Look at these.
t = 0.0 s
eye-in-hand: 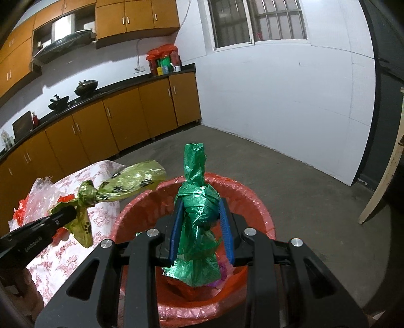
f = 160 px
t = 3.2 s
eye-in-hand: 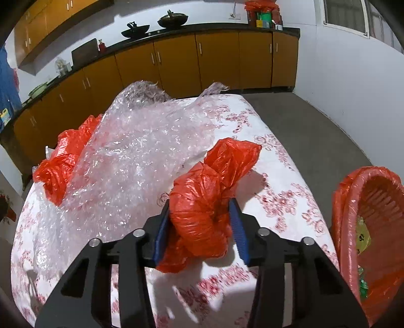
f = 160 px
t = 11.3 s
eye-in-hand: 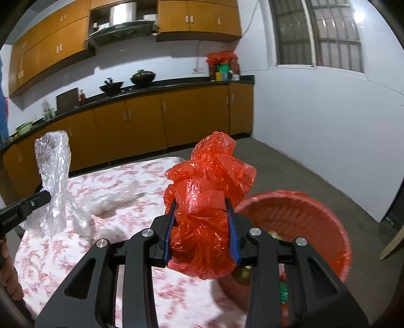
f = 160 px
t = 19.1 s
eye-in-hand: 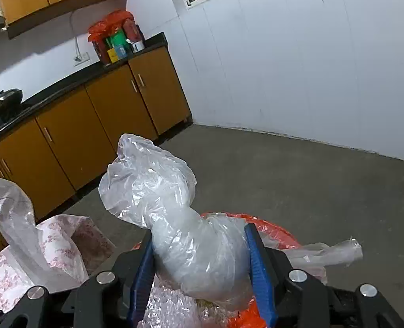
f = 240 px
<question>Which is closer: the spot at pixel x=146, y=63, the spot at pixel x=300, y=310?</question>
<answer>spot at pixel x=300, y=310</answer>
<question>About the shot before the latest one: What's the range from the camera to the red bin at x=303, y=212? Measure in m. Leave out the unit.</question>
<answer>0.31</answer>
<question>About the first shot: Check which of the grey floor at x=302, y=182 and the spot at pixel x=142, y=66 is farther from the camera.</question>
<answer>spot at pixel x=142, y=66</answer>
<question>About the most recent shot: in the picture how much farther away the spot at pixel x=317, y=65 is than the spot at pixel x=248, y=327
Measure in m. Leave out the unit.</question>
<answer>0.87</answer>
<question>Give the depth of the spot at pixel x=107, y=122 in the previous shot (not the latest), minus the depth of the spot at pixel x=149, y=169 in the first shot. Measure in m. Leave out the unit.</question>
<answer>1.21</answer>
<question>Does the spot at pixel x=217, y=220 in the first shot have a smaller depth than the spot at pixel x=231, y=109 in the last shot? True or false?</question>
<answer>True.</answer>
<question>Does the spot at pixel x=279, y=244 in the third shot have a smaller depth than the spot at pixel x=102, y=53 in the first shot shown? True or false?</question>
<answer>True.</answer>
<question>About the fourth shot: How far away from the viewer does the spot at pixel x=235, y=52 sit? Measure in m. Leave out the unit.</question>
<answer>1.42</answer>
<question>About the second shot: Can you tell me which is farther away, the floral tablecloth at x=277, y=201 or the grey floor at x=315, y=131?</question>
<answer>grey floor</answer>
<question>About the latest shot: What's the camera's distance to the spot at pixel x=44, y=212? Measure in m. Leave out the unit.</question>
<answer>1.47</answer>
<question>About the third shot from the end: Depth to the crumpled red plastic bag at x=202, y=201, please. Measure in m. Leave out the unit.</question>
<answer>0.10</answer>
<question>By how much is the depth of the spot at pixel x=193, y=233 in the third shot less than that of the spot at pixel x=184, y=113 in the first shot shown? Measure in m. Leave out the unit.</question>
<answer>1.83</answer>
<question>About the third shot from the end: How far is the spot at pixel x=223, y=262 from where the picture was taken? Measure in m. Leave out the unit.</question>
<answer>0.11</answer>
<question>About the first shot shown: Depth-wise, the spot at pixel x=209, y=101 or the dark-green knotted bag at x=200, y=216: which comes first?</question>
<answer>dark-green knotted bag at x=200, y=216</answer>
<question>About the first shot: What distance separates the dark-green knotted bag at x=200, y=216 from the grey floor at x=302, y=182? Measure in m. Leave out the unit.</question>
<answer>1.11</answer>
